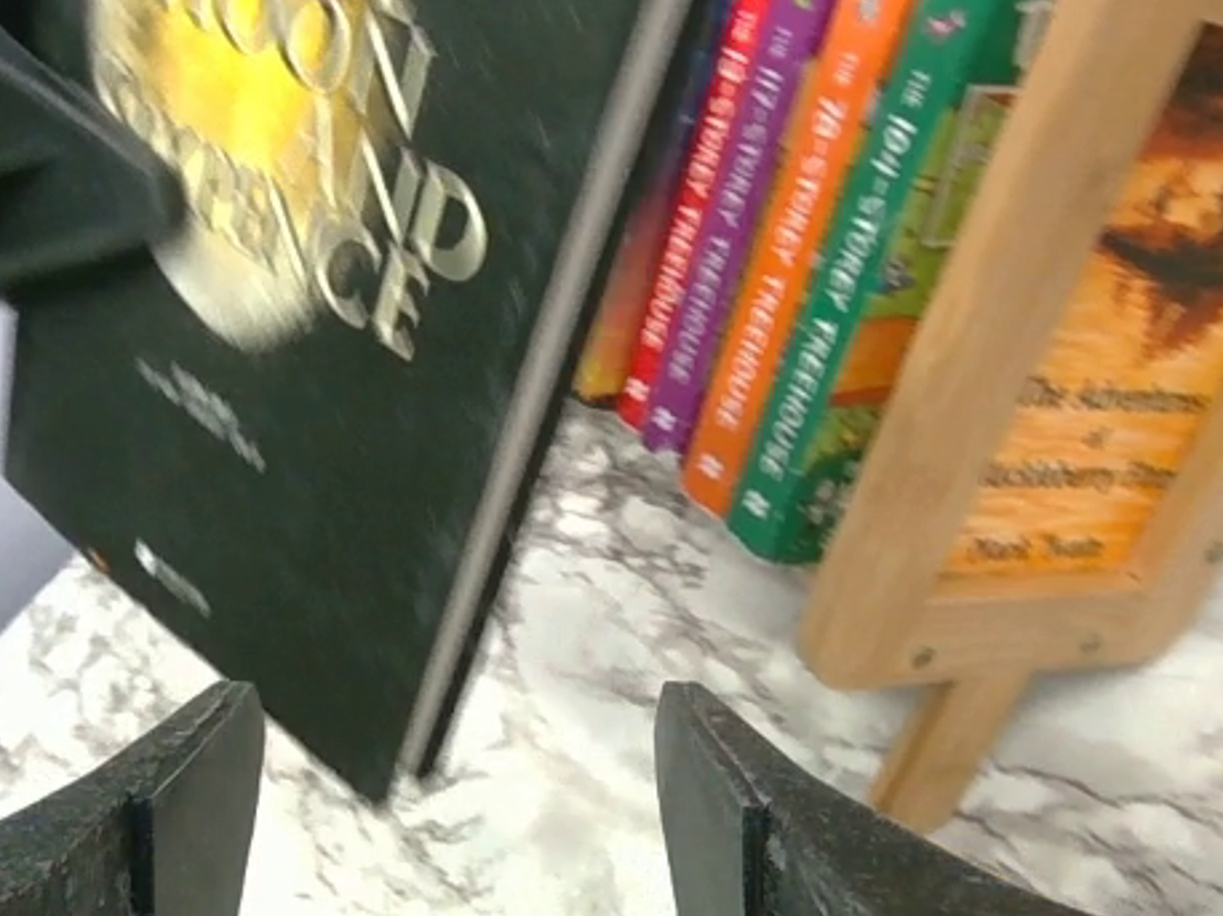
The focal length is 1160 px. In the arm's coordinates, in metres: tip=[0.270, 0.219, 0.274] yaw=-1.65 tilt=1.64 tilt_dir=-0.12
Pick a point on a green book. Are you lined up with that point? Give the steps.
Green book: pixel (981, 6)
Going straight down, the gripper lands: below the image
Offset right in the image ≈ 0.114 m
Offset up in the image ≈ 0.174 m
Image right, in the arm's axes = (cos(yaw), sin(yaw)) = (cos(-1.65), sin(-1.65)) = (-0.079, -0.997)
Image up, in the arm's axes = (-sin(yaw), cos(yaw)) = (0.997, -0.079)
Move = offset right * image right + offset up * image up = 0.114 * (-0.079, -0.997) + 0.174 * (0.997, -0.079) = (0.164, -0.127) m
New position = tip + move = (0.270, 0.219) + (0.164, -0.127) = (0.434, 0.092) m
Length of the move = sqrt(0.164^2 + (-0.127)^2) = 0.207 m
Lined up (within 0.02 m)? 0.207 >= 0.02, so no
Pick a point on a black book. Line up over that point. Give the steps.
Black book: pixel (391, 73)
Going straight down, the gripper lands: below the image
Offset right in the image ≈ 0.009 m
Offset up in the image ≈ 0.101 m
Image right, in the arm's axes = (cos(yaw), sin(yaw)) = (cos(-1.65), sin(-1.65)) = (-0.079, -0.997)
Image up, in the arm's axes = (-sin(yaw), cos(yaw)) = (0.997, -0.079)
Move = offset right * image right + offset up * image up = 0.009 * (-0.079, -0.997) + 0.101 * (0.997, -0.079) = (0.100, -0.017) m
New position = tip + move = (0.270, 0.219) + (0.100, -0.017) = (0.370, 0.202) m
Length of the move = sqrt(0.100^2 + (-0.017)^2) = 0.101 m
Lined up already (within 0.02 m)? 0.101 >= 0.02, so no
